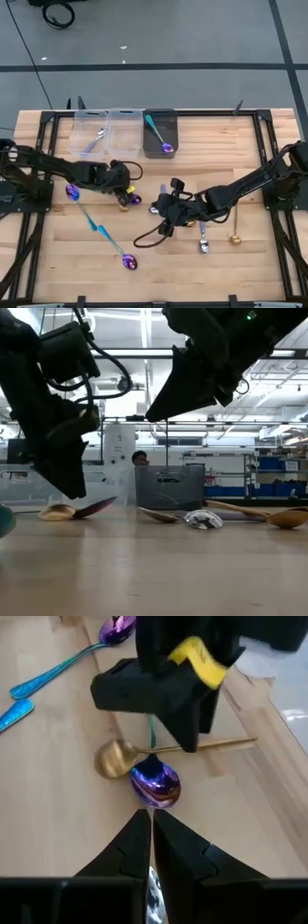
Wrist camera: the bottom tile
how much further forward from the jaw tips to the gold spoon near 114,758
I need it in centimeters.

15.5cm

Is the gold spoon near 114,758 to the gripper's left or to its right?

left

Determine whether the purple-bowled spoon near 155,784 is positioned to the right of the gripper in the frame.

yes

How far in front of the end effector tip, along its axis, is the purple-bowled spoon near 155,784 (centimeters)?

11.5cm

